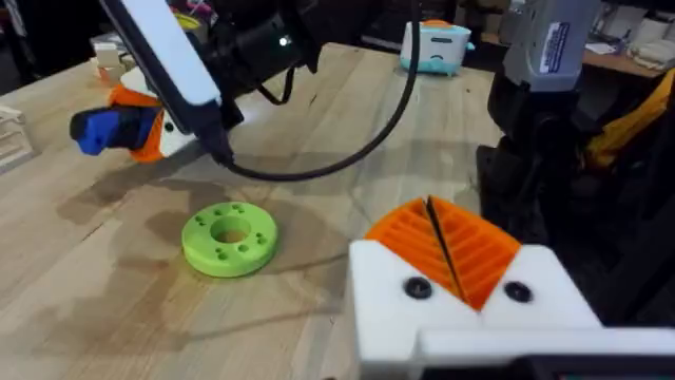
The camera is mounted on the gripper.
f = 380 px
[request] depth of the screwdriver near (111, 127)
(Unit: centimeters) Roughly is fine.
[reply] 37 cm.
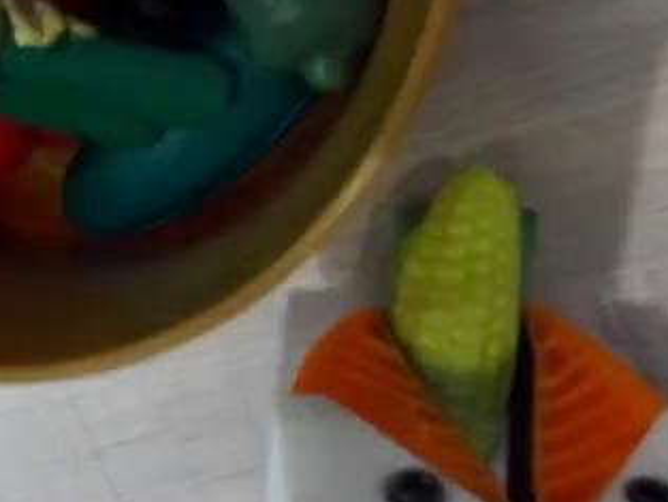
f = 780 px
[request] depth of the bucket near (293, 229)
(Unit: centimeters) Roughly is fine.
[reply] 12 cm.
